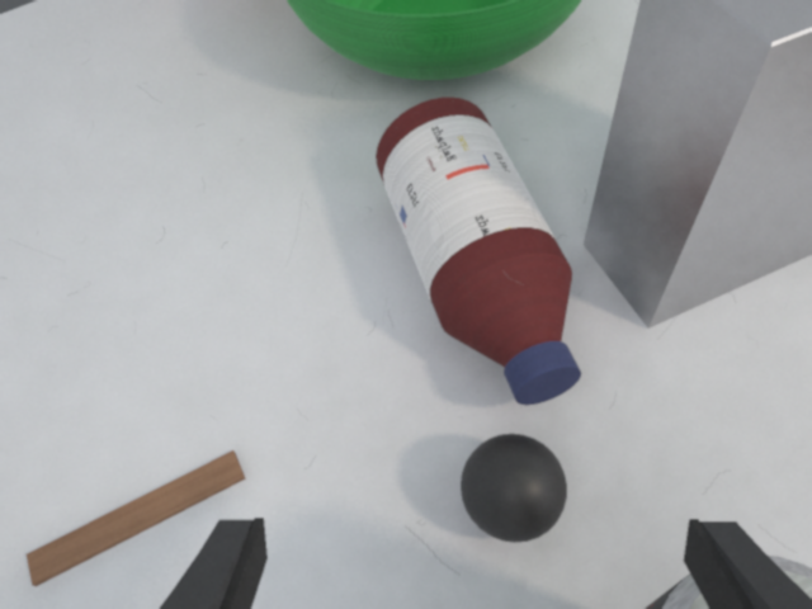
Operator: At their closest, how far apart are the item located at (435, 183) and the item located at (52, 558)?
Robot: Roughly 11.2 cm
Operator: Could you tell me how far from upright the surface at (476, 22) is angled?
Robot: Roughly 2°
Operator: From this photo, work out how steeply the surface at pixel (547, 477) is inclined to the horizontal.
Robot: Roughly 35°
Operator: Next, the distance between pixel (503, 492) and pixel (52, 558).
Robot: Roughly 19.6 cm
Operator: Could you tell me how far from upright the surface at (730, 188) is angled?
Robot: Roughly 0°
